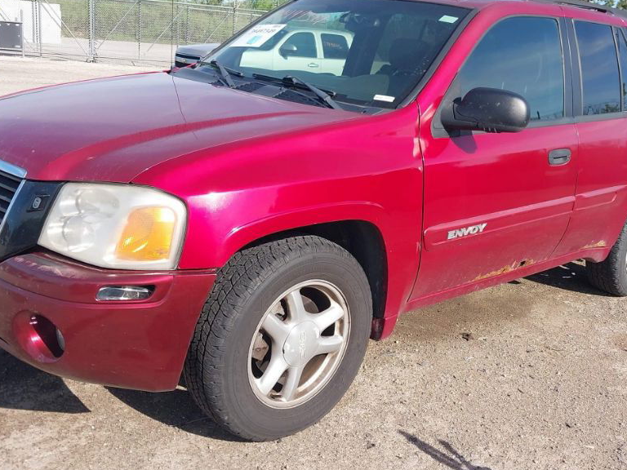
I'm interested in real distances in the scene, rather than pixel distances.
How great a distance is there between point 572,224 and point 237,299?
2331mm

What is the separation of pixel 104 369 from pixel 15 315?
1.14ft

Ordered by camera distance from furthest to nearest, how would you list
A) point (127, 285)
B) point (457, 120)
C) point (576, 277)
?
1. point (576, 277)
2. point (457, 120)
3. point (127, 285)

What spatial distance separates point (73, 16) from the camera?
26922 millimetres

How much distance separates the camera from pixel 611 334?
4421 millimetres

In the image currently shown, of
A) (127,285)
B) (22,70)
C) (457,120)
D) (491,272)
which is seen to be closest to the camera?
(127,285)

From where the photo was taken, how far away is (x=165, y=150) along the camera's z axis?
2.60 meters

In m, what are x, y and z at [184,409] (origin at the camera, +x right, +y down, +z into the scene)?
(-0.56, 0.75, 3.20)

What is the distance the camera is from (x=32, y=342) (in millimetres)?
2554

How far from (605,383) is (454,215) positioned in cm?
132

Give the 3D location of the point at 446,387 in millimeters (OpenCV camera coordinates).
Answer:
(654, 749, 3575)

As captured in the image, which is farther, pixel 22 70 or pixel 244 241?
pixel 22 70

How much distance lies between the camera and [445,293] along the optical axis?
11.8ft

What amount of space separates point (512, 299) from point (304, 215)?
257cm

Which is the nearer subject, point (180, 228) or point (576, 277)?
point (180, 228)

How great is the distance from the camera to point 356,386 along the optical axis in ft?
11.5

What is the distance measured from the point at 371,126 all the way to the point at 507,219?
103cm

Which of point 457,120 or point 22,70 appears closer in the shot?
point 457,120

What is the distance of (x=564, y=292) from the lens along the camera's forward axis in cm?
509

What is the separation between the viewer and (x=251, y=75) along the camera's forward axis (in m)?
3.79

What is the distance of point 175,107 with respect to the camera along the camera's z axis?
3144 mm

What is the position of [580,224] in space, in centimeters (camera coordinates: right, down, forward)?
(157, -6, 419)

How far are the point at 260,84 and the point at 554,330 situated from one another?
2.33 m
